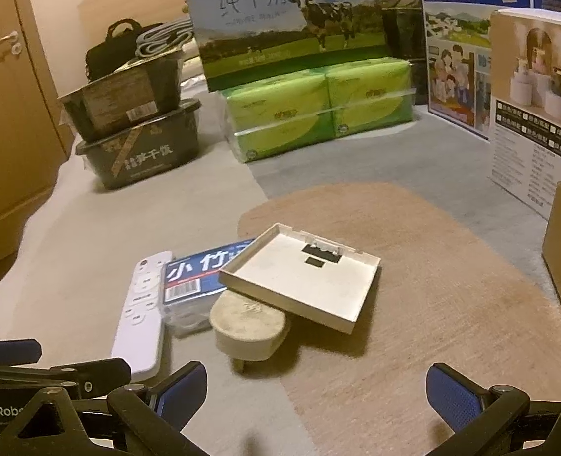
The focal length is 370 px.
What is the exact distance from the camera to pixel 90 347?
0.26 meters

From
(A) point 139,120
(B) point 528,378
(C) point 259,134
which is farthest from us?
(A) point 139,120

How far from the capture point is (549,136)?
9.75 inches

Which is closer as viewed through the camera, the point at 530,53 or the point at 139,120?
the point at 530,53

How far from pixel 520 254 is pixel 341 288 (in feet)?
0.50

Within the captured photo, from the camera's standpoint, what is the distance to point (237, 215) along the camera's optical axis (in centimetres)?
38.0

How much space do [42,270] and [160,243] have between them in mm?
174

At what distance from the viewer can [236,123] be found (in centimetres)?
45.5

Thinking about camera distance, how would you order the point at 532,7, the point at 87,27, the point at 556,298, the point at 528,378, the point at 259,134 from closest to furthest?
1. the point at 528,378
2. the point at 556,298
3. the point at 532,7
4. the point at 259,134
5. the point at 87,27

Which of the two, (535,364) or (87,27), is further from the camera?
(87,27)

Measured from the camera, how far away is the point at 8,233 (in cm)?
155.3

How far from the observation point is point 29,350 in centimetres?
21.5

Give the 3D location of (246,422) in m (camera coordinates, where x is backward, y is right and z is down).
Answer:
(-0.188, -0.021, 0.107)

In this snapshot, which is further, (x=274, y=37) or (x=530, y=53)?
(x=274, y=37)

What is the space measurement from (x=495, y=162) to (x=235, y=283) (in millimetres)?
292

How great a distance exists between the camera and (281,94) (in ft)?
1.48

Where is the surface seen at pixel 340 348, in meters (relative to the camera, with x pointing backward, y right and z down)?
(-0.219, 0.036, 0.074)

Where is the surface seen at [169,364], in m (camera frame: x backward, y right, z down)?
(-0.234, -0.077, 0.091)

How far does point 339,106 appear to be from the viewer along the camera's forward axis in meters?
0.48

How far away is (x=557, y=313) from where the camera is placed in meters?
0.20

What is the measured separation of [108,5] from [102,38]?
0.15m

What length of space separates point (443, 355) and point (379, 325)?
4.7 centimetres

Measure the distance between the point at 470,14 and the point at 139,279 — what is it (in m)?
0.48
